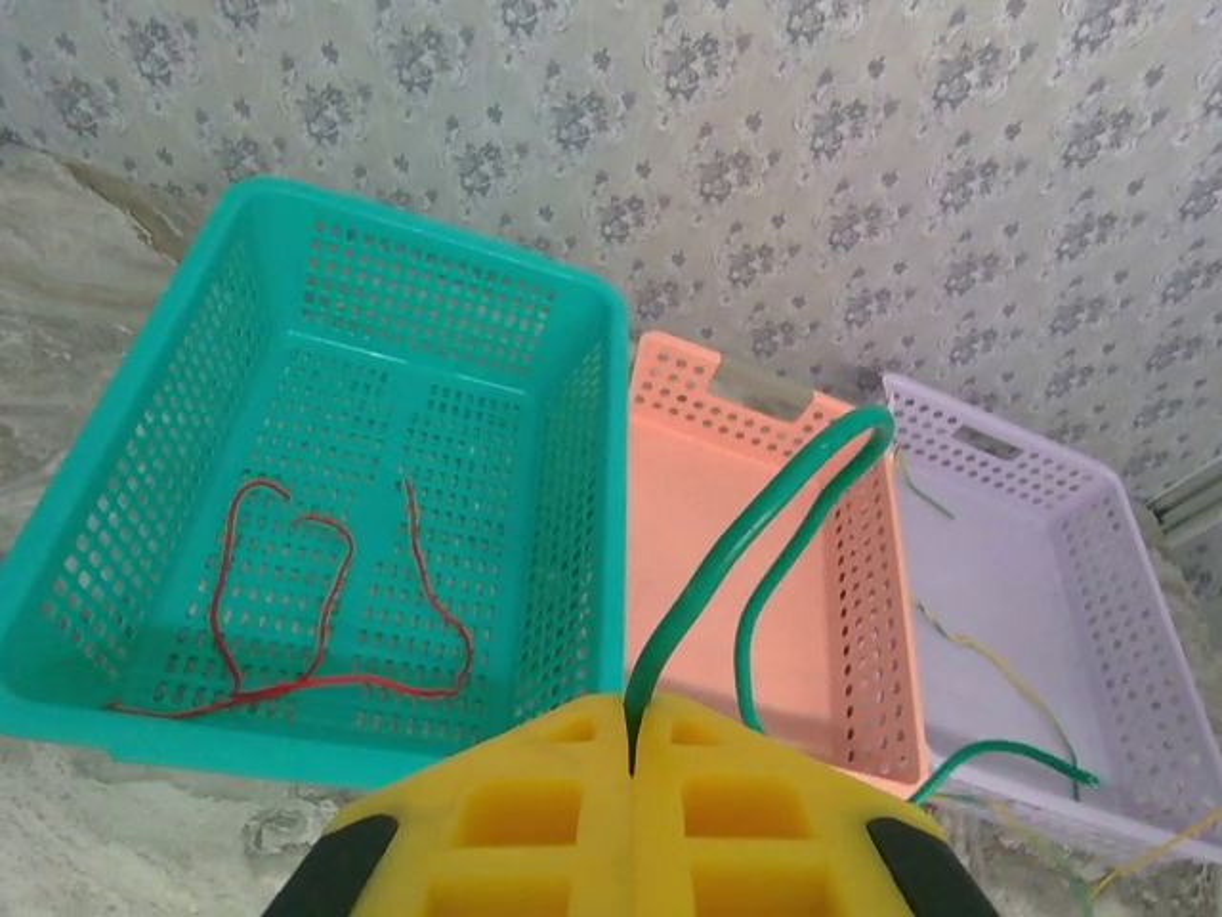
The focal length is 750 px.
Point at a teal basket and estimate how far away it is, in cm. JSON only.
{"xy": [340, 348], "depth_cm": 54.1}
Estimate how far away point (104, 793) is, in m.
0.346
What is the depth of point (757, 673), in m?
0.511
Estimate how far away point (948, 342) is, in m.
0.689
